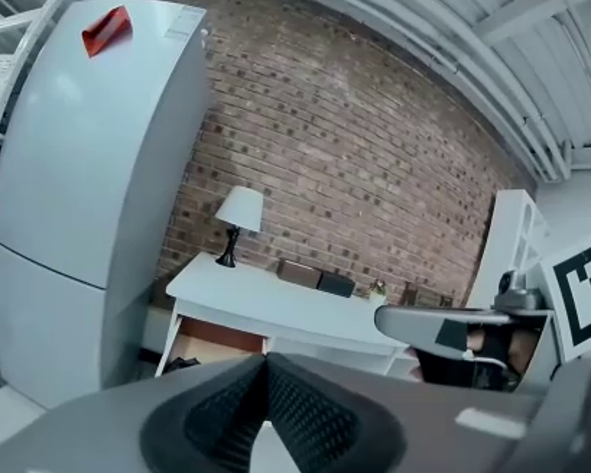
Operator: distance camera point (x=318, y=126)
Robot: Looks like 1.20 metres.
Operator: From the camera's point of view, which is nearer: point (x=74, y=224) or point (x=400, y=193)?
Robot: Point (x=74, y=224) is in front.
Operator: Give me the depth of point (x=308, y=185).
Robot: The depth is 1.22 metres.
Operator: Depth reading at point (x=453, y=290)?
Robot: Looks like 1.68 metres.
